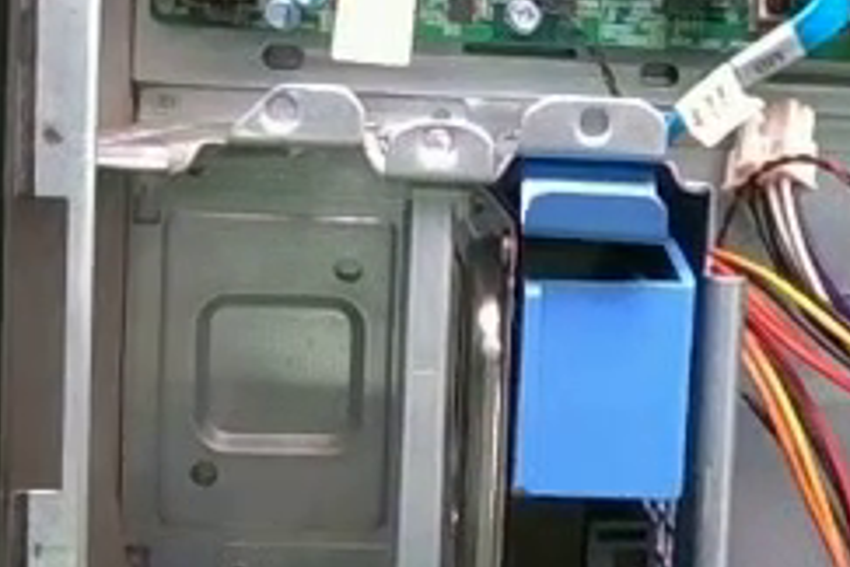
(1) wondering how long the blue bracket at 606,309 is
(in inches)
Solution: My estimate is 1.6 inches.
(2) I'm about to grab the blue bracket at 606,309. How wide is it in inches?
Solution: Close to 0.8 inches.
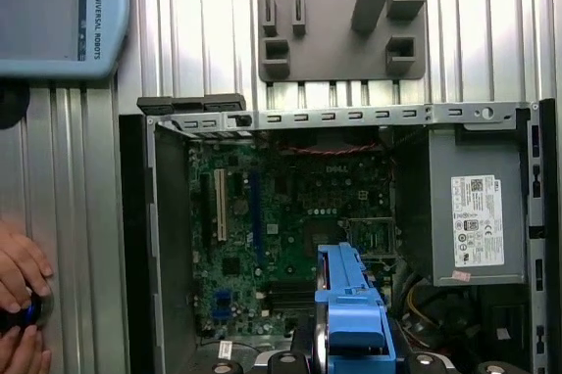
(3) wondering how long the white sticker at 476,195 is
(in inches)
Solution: My estimate is 3.0 inches.
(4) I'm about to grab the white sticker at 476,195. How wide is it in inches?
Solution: Close to 1.7 inches.
